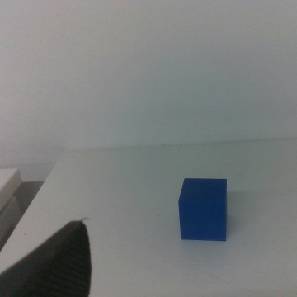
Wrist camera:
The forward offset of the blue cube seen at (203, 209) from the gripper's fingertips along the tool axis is 25 centimeters.
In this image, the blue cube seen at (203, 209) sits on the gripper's right.
